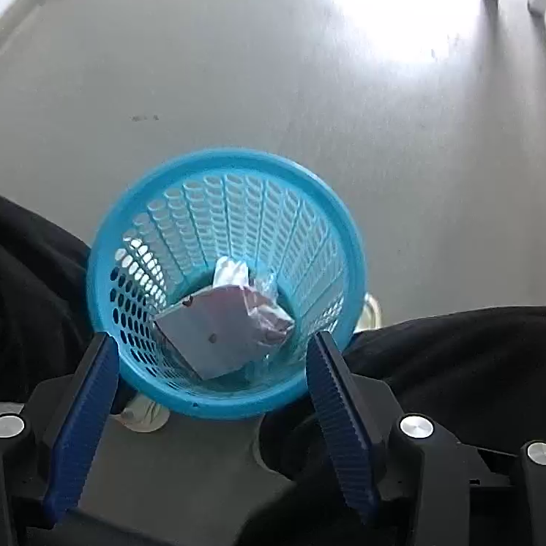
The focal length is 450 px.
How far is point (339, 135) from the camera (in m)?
0.767
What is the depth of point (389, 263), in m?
0.665
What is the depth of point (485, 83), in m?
0.794
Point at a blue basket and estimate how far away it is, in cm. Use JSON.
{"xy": [135, 209], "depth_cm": 48.3}
